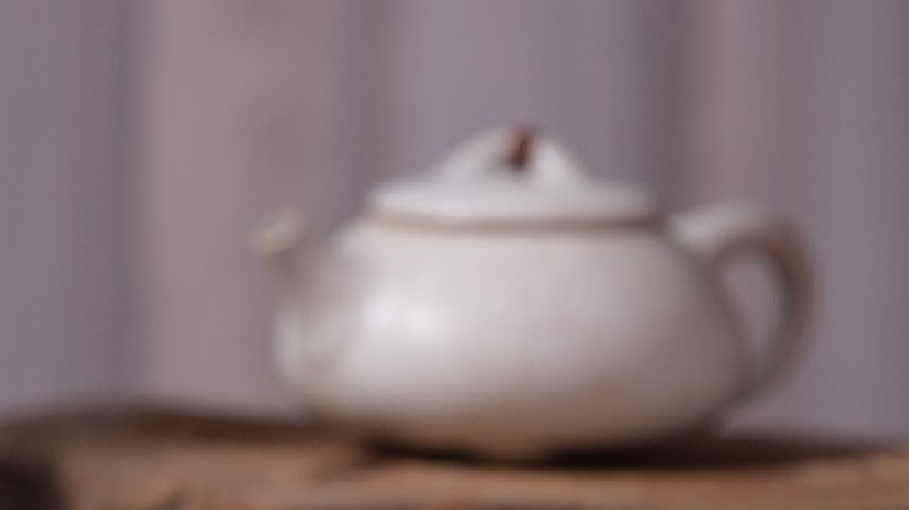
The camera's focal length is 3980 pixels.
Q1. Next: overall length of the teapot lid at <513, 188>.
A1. 6.8 cm

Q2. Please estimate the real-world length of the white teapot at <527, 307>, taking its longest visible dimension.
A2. 12.8 cm

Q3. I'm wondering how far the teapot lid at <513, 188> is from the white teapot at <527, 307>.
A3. 3.6 cm

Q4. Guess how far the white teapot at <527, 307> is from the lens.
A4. 95.8 cm

